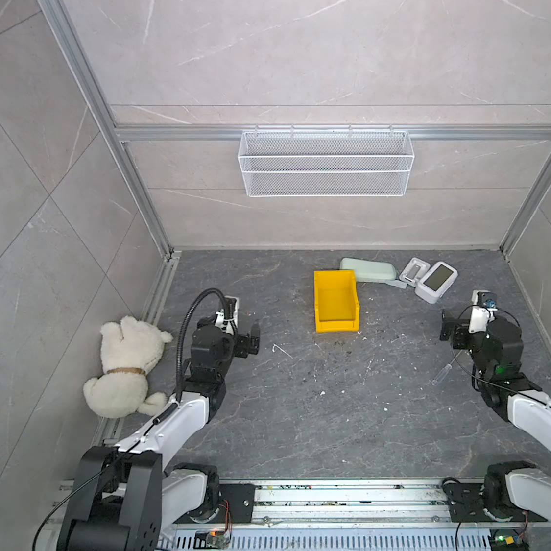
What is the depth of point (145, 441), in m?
0.474
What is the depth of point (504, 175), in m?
1.057
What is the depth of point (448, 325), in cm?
79.8
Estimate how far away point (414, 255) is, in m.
1.218
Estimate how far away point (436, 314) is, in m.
1.072
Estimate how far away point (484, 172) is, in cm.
104.6
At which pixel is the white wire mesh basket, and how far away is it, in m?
(266, 170), 1.024 m
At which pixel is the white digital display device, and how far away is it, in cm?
(440, 278), 109.4 cm
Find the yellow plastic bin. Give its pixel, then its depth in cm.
(337, 308), 111.2 cm
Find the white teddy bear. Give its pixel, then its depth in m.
(131, 346), 0.892 m
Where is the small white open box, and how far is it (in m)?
(412, 274), 1.144 m
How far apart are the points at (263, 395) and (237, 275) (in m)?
0.420
